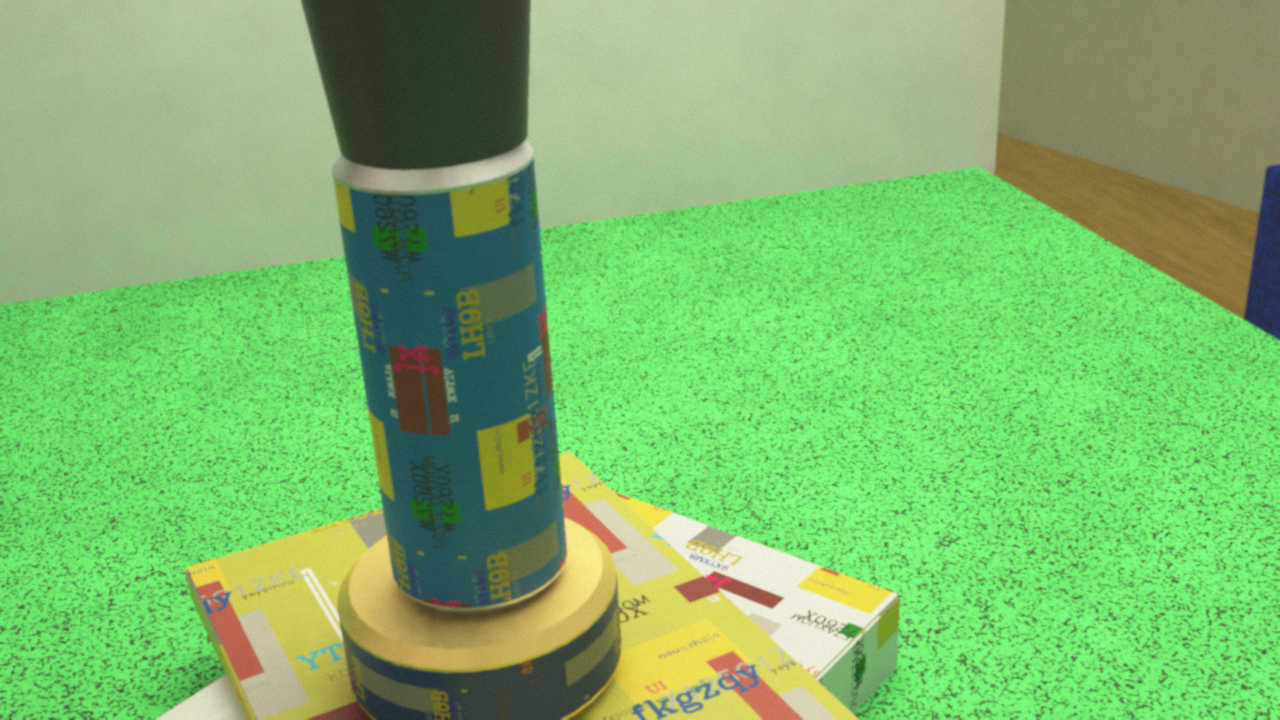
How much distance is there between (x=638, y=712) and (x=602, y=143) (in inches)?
22.01

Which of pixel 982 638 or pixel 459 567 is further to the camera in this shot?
pixel 982 638

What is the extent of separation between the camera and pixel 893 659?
1.610 ft

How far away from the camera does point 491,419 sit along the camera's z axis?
14.77 inches

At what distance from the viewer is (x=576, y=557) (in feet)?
1.40

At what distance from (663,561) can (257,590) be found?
14.1 centimetres

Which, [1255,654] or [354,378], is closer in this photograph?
[1255,654]

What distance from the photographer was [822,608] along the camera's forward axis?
1.567ft

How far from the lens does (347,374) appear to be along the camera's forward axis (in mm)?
738

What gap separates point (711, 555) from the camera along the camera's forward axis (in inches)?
20.09

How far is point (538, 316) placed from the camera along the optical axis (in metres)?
0.38

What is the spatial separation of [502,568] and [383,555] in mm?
57

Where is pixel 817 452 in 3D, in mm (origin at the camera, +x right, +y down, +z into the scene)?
(81, 42, 637)

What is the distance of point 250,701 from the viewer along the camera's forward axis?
42.8 centimetres

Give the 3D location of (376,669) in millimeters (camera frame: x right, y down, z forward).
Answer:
(-75, 89, 398)

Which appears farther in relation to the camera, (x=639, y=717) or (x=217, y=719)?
(x=217, y=719)

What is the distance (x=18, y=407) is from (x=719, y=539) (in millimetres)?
407

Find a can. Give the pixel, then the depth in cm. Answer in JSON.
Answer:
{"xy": [457, 376], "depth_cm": 36.7}
